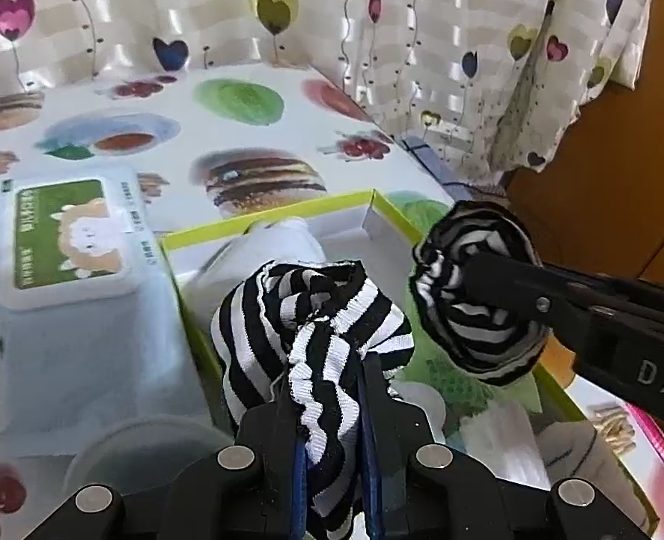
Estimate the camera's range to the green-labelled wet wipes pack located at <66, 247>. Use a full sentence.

The camera is separated from the green-labelled wet wipes pack located at <66, 247> by 6.9 inches.

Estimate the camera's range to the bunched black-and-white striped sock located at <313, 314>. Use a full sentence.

The camera is separated from the bunched black-and-white striped sock located at <313, 314> by 4.8 inches.

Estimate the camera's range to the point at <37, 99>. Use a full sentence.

The camera is separated from the point at <37, 99> by 14.7 inches.

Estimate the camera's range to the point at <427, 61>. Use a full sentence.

The camera is separated from the point at <427, 61> by 26.4 inches.

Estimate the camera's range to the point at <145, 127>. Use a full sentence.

The camera is separated from the point at <145, 127> by 14.7 inches.

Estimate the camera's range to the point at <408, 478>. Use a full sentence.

The camera is separated from the point at <408, 478> by 3.1 inches.

